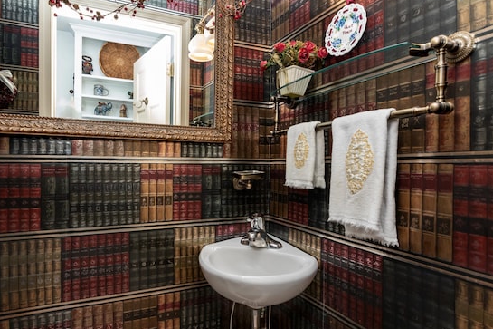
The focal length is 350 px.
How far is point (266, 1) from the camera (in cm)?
160.0
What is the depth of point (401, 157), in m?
1.024
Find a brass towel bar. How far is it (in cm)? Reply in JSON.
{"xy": [444, 54], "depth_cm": 89.2}
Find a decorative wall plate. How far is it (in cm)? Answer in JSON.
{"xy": [346, 29], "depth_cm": 120.4}
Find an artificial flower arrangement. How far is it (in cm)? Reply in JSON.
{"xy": [296, 55], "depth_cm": 130.4}
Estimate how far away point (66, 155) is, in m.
1.289
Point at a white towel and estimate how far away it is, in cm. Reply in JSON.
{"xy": [365, 176], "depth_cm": 102.6}
